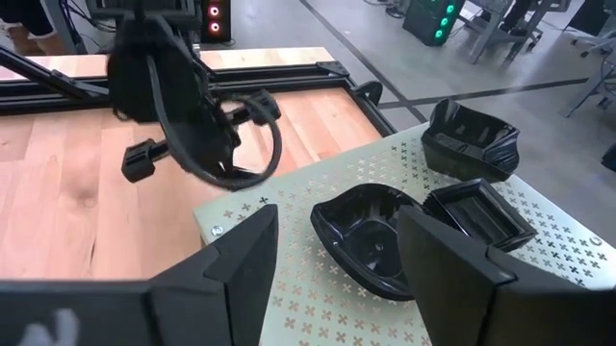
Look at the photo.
distance from camera to the wavy-rimmed dish @ (x=371, y=236) in cm? Format: JSON
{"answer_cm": 24.1}
What's the distance from my viewpoint to pixel (x=346, y=234) in cm? Format: JSON
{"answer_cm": 22.9}
What's the spatial distance between the wavy-rimmed dish @ (x=371, y=236) and the square plate @ (x=478, y=213) in cm? Format: JSON
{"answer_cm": 10.5}
